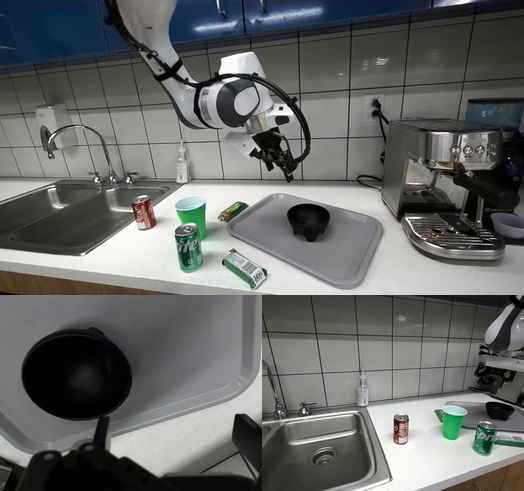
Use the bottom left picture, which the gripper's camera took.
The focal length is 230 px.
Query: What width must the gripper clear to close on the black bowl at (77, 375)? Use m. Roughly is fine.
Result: Around 0.12 m across.
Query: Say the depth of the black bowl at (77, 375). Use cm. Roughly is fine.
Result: 28 cm, roughly.
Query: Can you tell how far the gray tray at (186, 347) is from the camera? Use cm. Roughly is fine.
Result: It's roughly 32 cm from the lens.
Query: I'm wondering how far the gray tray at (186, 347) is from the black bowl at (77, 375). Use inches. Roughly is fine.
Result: 6 in
